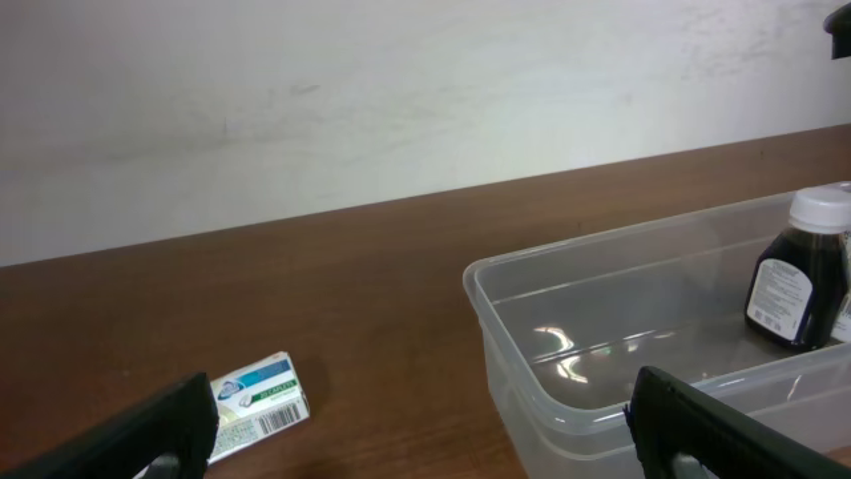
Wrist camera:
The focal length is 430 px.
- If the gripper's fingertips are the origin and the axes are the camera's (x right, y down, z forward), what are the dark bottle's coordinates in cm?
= 25.1, -0.5, 19.1
